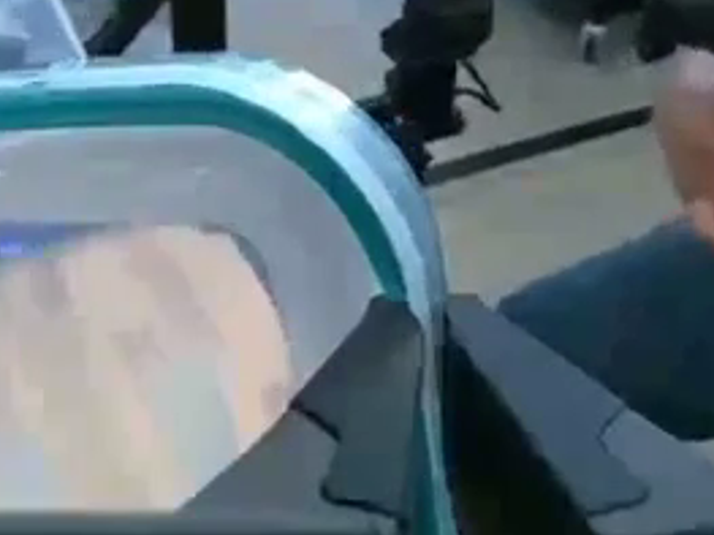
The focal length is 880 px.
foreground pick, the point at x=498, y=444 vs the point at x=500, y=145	point at x=498, y=444
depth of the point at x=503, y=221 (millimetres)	2015
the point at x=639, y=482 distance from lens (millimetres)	63
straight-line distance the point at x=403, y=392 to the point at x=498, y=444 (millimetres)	9
